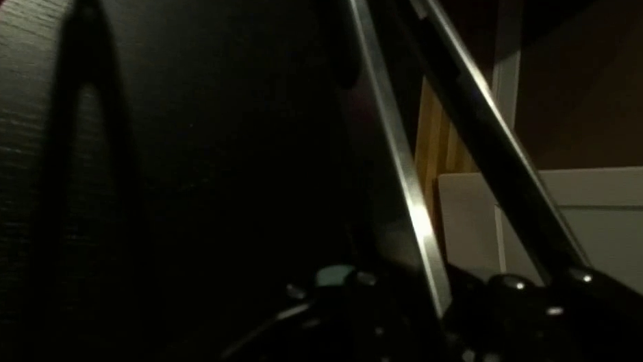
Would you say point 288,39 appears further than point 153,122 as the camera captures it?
Yes

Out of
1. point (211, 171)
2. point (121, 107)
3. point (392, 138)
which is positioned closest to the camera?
point (392, 138)

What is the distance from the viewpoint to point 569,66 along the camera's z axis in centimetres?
198.1

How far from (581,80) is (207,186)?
1955 mm

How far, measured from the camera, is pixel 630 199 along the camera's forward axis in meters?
1.273

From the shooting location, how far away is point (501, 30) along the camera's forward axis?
218.2 centimetres

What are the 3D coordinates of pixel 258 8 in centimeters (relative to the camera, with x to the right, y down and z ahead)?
(-4.3, -11.5, 33.9)

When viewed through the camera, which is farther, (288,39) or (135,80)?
(288,39)

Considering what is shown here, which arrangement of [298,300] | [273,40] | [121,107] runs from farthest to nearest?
[273,40] > [121,107] > [298,300]

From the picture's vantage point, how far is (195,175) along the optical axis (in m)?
0.302

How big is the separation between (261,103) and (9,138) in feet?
0.519

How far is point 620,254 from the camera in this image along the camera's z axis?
126.2 cm

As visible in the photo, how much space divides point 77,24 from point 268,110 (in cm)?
13.2

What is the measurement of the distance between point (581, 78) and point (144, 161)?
1.995 m

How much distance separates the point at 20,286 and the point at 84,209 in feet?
0.158

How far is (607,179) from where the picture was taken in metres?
1.314

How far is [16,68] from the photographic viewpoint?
0.230m

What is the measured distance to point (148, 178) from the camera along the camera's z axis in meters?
0.279

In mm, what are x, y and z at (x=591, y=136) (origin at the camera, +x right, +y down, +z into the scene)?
(952, -155, 1885)

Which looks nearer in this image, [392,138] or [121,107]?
[392,138]

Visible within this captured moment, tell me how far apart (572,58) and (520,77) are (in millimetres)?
188

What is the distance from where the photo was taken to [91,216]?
10.04 inches

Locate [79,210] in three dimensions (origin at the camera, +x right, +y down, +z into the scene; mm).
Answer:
(-125, 15, 250)
